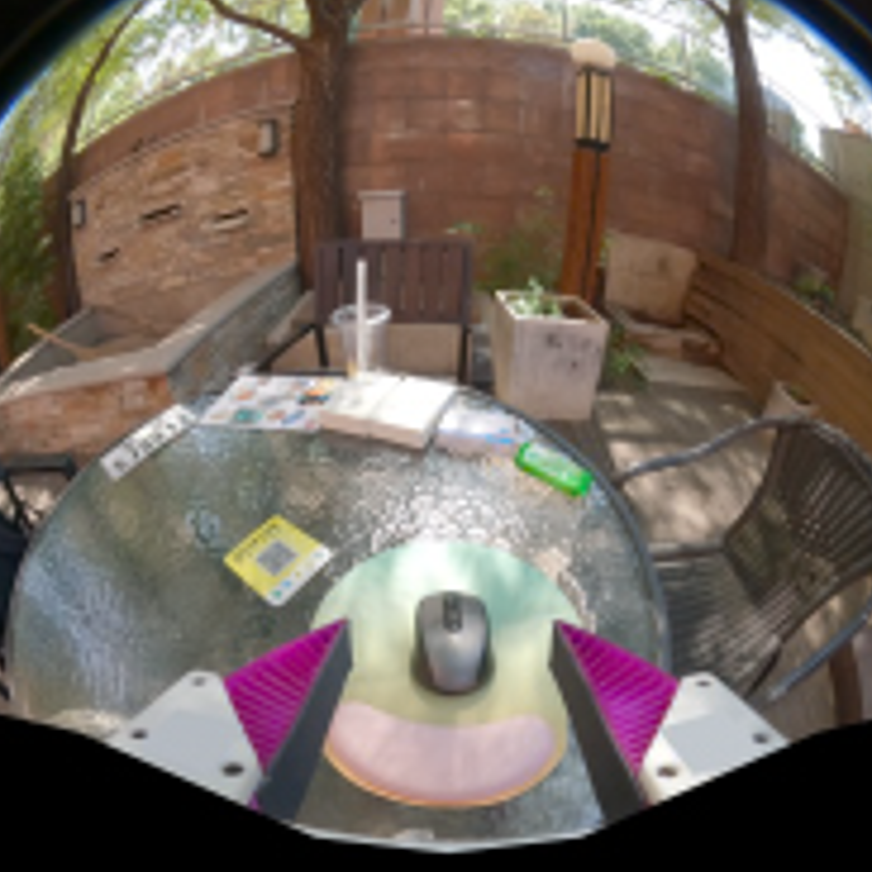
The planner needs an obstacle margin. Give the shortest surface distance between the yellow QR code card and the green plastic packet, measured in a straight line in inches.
9 in
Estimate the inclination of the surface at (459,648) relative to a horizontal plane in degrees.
6 deg
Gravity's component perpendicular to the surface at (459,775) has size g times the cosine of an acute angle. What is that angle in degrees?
11 deg
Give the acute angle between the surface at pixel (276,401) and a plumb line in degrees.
89 deg
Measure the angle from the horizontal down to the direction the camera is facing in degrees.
35 deg
